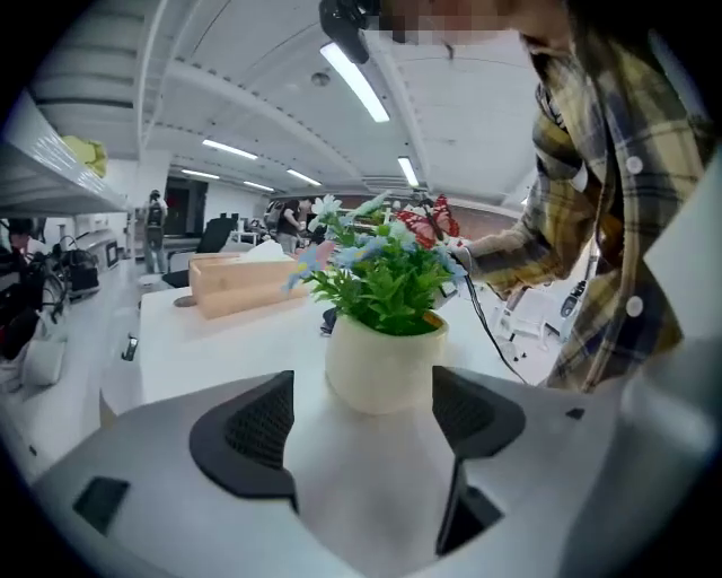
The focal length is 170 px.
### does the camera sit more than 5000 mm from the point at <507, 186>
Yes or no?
No

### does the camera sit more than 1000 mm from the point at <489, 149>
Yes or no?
Yes

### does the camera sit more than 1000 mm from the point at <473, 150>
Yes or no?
Yes

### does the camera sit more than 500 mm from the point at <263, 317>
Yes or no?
No

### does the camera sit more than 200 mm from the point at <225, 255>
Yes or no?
Yes

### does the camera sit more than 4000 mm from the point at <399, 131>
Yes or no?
No

